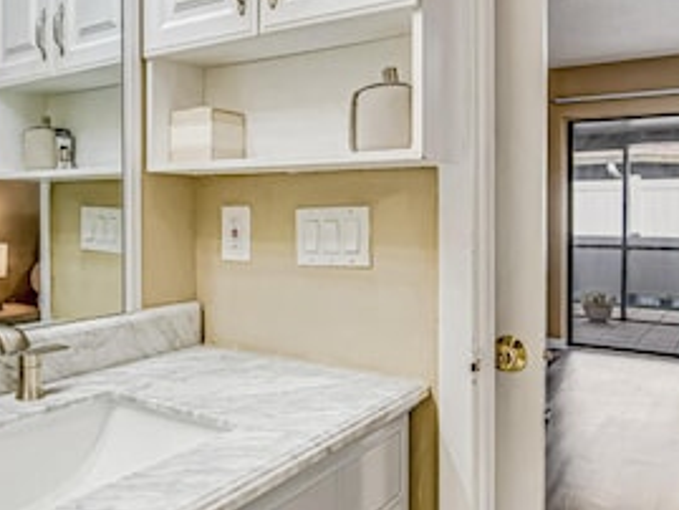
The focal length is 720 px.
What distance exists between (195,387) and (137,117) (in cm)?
61

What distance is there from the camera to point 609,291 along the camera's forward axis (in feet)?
22.1

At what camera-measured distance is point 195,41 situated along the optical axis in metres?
1.42

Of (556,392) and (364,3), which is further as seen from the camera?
(556,392)

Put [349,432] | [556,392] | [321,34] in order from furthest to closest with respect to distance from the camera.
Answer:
[556,392] > [321,34] > [349,432]

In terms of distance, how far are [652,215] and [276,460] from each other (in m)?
6.11

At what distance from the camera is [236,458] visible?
984 millimetres

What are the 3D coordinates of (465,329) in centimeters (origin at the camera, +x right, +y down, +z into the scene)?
(23, 14, 143)

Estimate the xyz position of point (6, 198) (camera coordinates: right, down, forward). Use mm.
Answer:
(-647, -109, 1300)

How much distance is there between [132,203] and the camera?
1.55 m

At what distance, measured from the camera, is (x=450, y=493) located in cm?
149

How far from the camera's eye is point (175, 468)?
94cm

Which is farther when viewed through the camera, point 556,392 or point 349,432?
point 556,392

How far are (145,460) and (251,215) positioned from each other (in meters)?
0.64

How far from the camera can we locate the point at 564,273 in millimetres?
6668

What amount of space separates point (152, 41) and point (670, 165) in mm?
5709

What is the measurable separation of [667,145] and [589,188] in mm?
675

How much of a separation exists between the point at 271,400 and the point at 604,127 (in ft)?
19.2

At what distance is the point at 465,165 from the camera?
1.42 metres

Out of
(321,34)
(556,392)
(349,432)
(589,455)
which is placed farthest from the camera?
(556,392)

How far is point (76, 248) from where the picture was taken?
145cm

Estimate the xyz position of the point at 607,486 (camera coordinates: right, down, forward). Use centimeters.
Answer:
(111, 98, 341)
